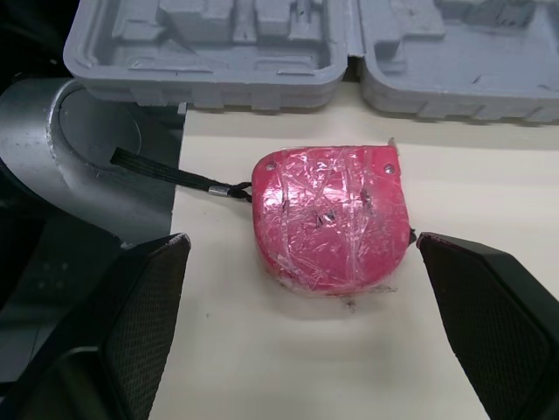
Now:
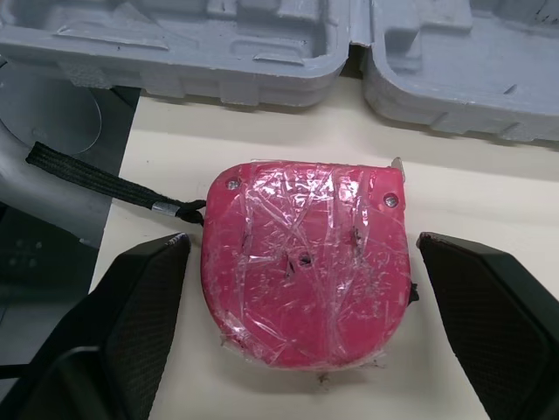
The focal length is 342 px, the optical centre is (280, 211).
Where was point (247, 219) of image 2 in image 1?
[284, 189]
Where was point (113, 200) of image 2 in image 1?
[178, 187]
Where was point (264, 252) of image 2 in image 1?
[299, 212]
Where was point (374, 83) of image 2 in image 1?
[369, 84]
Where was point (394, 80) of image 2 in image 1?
[384, 80]
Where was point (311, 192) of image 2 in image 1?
[329, 167]
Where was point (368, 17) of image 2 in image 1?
[360, 34]
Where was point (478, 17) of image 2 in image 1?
[449, 25]
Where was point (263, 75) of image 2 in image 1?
[284, 85]
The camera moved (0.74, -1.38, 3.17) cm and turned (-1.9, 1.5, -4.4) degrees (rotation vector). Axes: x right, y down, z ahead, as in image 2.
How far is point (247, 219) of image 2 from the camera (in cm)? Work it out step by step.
Same point in image 1: (284, 189)
Lens distortion: small
With the camera's turn undone = (284, 189) rotated by (1.9, -1.5, 4.4) degrees = (277, 178)
Parallax in y = 178 - 219 = -41 px
Pixels from centre = 178 - 211 = -33 px
Depth = (focal length * move down - pixels from centre * move ahead) / parallax = (342 * (-1.38) - (-33) * 3.17) / (-41) = (-471.96 - (-104.61)) / (-41) = -367.35 / (-41) = 9.0 cm
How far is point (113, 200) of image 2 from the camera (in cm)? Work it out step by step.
Same point in image 1: (178, 187)
Lens distortion: small
With the camera's turn undone = (178, 187) rotated by (1.9, -1.5, 4.4) degrees = (170, 167)
Parallax in x = 170 - 113 = 57 px
Pixels from centre = 170 - 280 = -110 px
Depth = (focal length * move right - pixels from centre * move ahead) / parallax = (342 * 0.74 - (-110) * 3.17) / 57 = (253.08 - (-348.7)) / 57 = 601.78 / 57 = 10.6 cm
